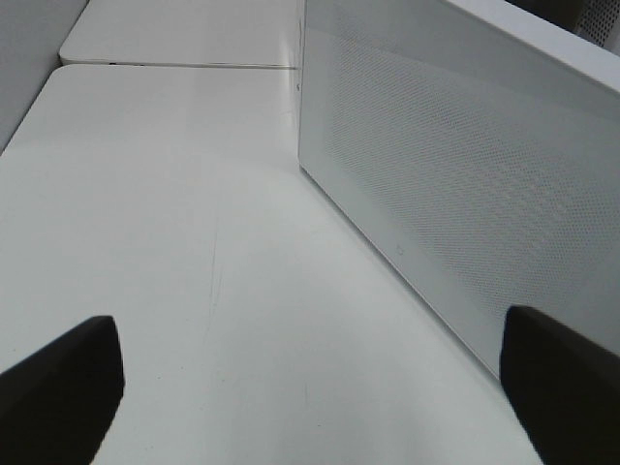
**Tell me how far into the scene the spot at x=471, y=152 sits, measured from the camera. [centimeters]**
About 27.6 cm.

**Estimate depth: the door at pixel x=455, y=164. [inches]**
About 11.5 in.

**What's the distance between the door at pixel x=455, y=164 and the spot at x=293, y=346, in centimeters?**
About 17.7 cm.

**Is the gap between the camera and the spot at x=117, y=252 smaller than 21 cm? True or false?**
False.

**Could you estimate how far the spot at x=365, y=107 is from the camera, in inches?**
About 14.0 in.

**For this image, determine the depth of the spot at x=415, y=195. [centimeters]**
About 33.9 cm.

